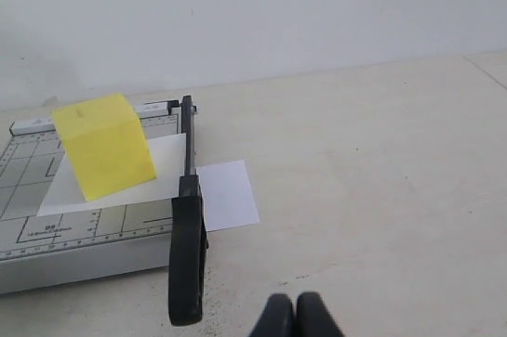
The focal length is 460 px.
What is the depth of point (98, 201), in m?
0.378
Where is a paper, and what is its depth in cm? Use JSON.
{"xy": [100, 130], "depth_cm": 35.6}
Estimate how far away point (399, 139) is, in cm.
49.2
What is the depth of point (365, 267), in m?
0.350
